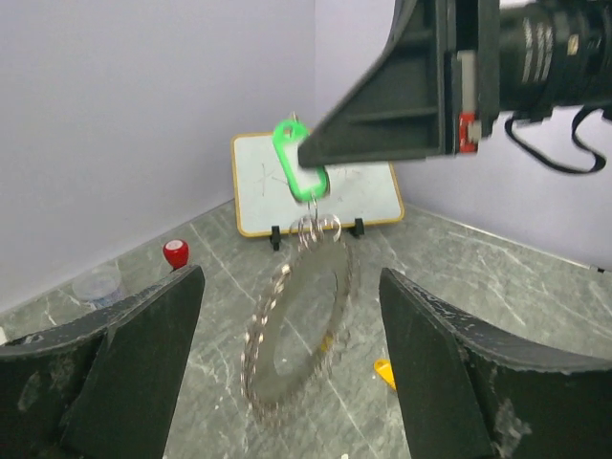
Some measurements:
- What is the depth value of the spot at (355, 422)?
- 38.9 cm
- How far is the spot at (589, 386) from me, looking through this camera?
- 4.6 cm
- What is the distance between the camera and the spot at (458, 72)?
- 18.5 cm
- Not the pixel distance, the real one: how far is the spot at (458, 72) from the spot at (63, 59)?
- 52.9 cm
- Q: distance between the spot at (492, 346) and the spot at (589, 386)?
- 2.7 cm
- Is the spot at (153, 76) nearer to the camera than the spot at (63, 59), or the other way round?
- The spot at (63, 59)
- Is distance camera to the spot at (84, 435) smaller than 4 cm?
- Nope
